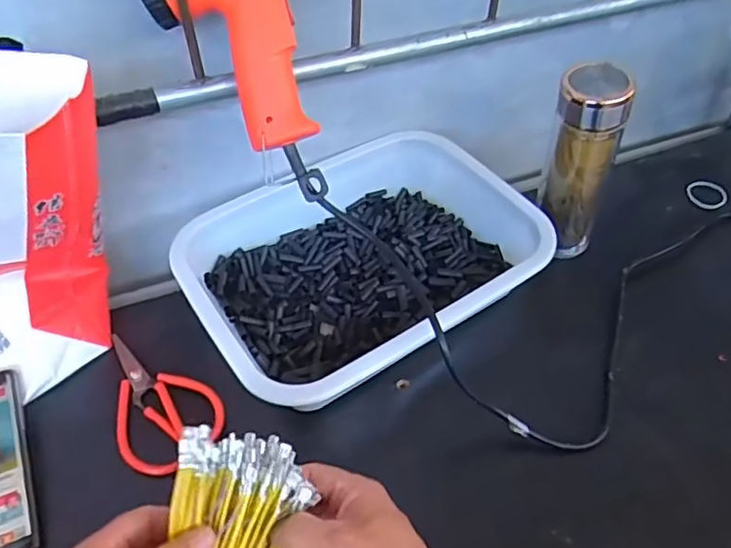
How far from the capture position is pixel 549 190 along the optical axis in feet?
2.056

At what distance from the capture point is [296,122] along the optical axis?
19.01 inches

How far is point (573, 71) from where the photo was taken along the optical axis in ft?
1.766

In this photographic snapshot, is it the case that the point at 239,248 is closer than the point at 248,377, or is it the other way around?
the point at 248,377

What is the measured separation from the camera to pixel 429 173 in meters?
0.703

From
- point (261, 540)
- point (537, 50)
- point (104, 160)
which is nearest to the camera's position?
point (261, 540)

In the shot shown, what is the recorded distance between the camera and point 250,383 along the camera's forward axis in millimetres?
490

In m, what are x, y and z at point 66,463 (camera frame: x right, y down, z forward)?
(-0.260, 0.165, 0.551)

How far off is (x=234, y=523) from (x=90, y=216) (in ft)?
0.947

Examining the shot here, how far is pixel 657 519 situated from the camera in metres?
0.464

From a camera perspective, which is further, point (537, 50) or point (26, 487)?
point (537, 50)

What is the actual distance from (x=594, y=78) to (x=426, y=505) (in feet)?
1.308

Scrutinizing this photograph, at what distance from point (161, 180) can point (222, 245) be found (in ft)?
0.300

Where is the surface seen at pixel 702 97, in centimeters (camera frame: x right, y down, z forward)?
(45.8, -23.9, 81.2)

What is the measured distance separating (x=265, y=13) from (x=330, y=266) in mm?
260

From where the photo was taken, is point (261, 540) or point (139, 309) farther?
point (139, 309)

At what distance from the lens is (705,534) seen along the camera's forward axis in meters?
0.446

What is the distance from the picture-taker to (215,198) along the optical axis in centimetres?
67.3

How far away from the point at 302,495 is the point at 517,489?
0.188 m

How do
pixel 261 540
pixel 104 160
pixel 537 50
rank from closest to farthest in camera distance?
1. pixel 261 540
2. pixel 104 160
3. pixel 537 50

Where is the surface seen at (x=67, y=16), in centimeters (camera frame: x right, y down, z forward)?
(-24.3, -21.1, 50.4)

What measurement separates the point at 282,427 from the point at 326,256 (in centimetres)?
18.2

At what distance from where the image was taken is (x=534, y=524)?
485 mm
